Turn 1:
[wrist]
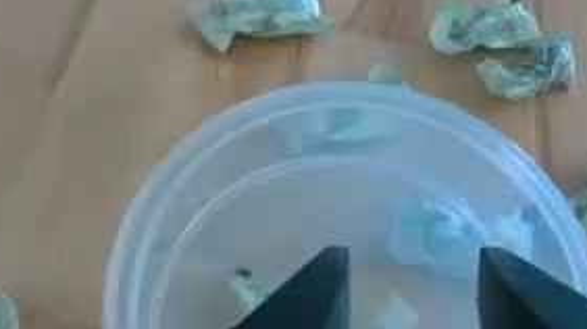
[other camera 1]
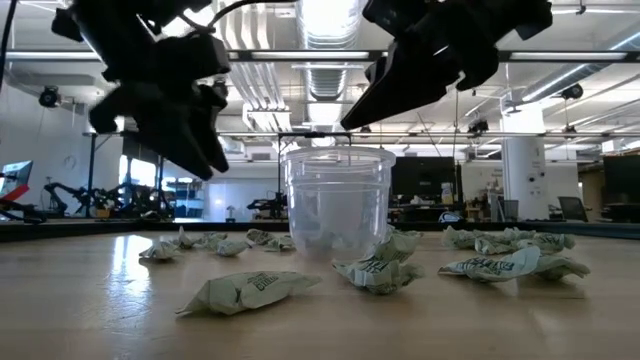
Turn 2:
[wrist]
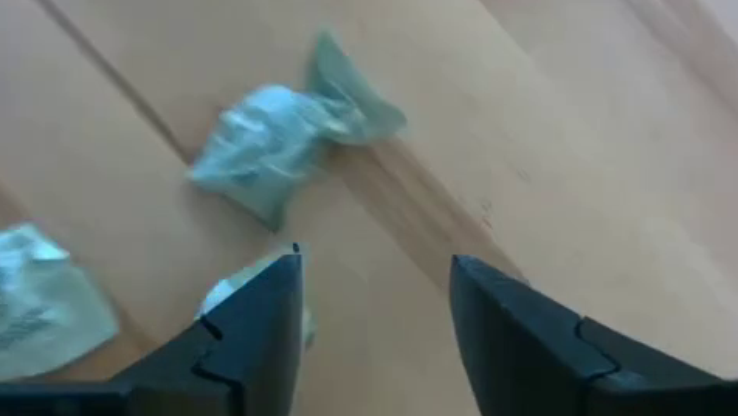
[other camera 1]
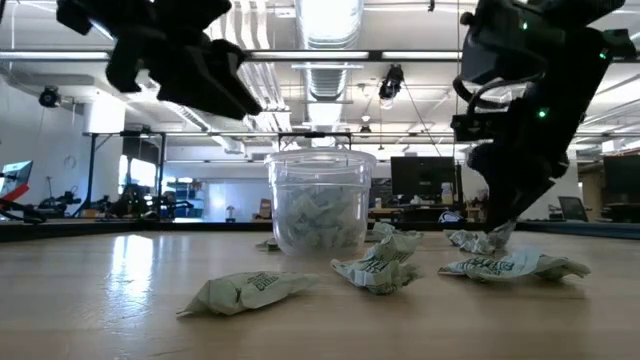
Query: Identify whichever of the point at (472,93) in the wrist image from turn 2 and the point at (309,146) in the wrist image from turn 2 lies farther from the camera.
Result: The point at (472,93) in the wrist image from turn 2.
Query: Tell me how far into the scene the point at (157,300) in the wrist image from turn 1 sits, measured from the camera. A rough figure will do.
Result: 14 centimetres.
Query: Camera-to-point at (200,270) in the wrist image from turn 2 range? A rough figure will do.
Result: 12 centimetres.
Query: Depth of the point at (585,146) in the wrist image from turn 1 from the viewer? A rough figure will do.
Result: 27 centimetres.
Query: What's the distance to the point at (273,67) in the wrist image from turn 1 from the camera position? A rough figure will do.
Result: 27 centimetres.
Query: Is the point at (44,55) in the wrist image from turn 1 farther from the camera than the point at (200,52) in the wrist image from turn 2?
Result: Yep.
